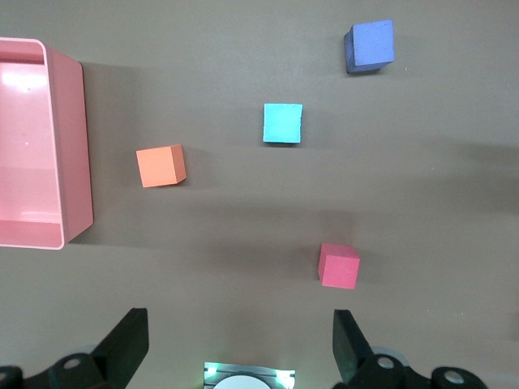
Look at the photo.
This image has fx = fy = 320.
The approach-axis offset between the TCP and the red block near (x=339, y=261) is 37.7 centimeters.
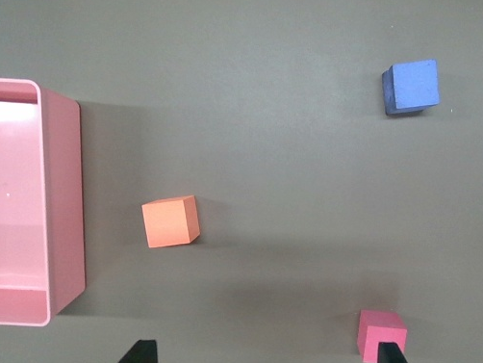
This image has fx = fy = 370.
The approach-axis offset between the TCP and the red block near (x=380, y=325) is 37.5 centimeters.
